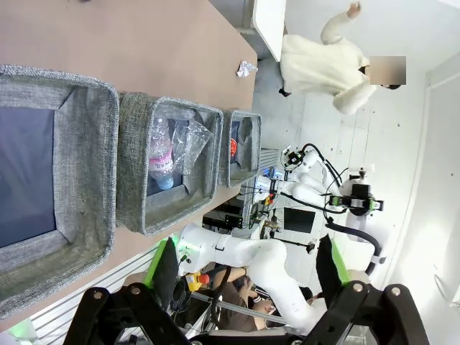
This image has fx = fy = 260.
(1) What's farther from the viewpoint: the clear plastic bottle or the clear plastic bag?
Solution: the clear plastic bag
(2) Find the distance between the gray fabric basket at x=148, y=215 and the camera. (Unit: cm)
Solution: ~48.2 centimeters
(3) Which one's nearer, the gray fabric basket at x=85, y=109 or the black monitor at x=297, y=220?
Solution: the gray fabric basket
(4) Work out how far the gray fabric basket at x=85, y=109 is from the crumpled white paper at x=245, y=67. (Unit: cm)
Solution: ~67.7 centimeters
